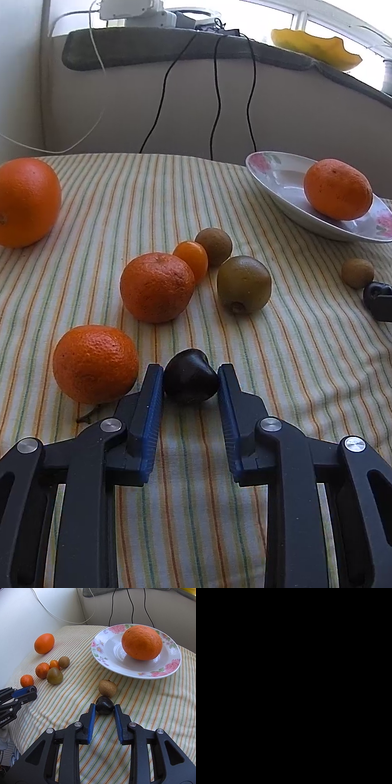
Which of the flowered plate near (x=110, y=648) and the brown kiwi near (x=107, y=688) is at the greater distance from the camera? Answer in JSON.
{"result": "flowered plate"}

Taking 20 cm as the threshold, is the spot at pixel (x=137, y=648) beyond it from the camera? Answer in JSON.
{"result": false}

am i right that the spot at pixel (x=45, y=688) is further from camera than the spot at pixel (x=149, y=686)
Answer in JSON.
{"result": true}

Camera-to-spot at pixel (x=100, y=744) range in centimetres? Answer in JSON.
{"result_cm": 10.1}

What is the true 3D distance from the flowered plate near (x=110, y=648) to the brown kiwi near (x=107, y=688) in centimetres? Answer in JSON.
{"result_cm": 9.9}

I'm trying to tell which is farther from the camera, the spot at pixel (x=95, y=723) or the spot at pixel (x=84, y=636). Answer in JSON.
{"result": "spot at pixel (x=84, y=636)"}

The spot at pixel (x=158, y=670) is how far from the camera in centimetres? Answer in JSON.
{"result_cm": 11.7}

Could you work out the distance between the spot at pixel (x=149, y=686) and the spot at pixel (x=84, y=636) in centimetres? Answer in JSON.
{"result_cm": 23.2}

